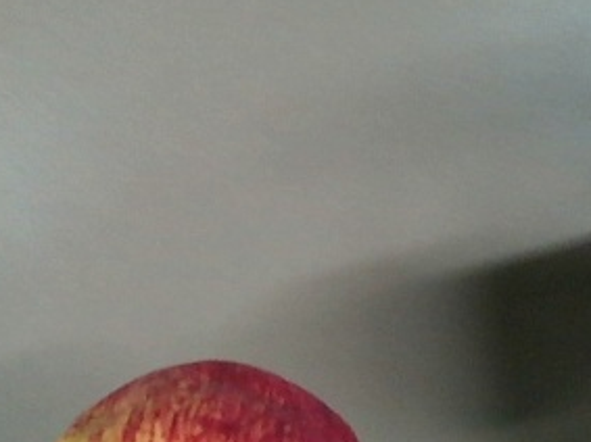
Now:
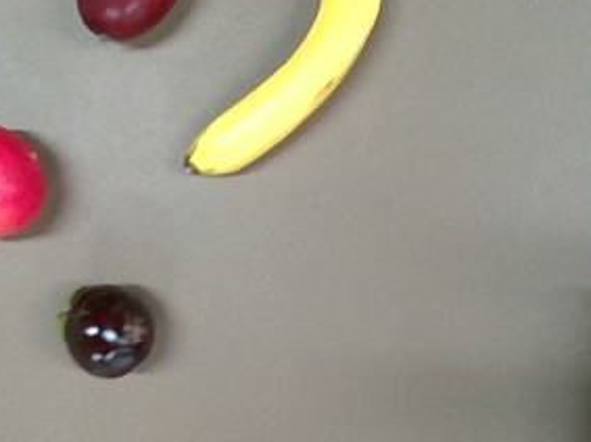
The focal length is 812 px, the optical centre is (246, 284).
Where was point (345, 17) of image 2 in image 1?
out of view
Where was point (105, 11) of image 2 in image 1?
out of view
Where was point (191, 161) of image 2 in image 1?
out of view
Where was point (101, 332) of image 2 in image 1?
out of view
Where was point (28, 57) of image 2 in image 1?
out of view
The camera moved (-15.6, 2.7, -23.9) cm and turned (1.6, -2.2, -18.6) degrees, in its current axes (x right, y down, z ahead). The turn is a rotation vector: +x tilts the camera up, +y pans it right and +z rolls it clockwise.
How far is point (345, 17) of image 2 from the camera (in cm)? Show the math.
Match in image 1: out of view, so can't triangulate
Estimated depth ≈ 49.0 cm
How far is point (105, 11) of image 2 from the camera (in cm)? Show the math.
Match in image 1: out of view, so can't triangulate
Estimated depth ≈ 49.7 cm
